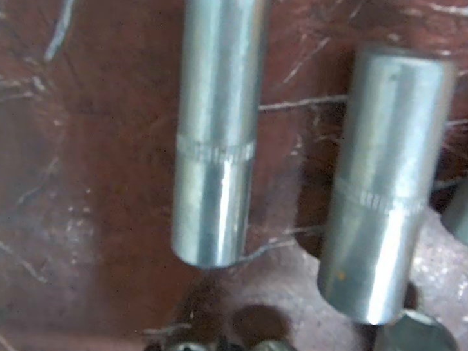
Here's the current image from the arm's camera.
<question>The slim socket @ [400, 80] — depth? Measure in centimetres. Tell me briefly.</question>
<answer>Seen from the camera, the slim socket @ [400, 80] lies at a depth of 7.2 cm.</answer>
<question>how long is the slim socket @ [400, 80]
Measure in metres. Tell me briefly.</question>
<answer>The actual length of the slim socket @ [400, 80] is close to 0.049 m.</answer>
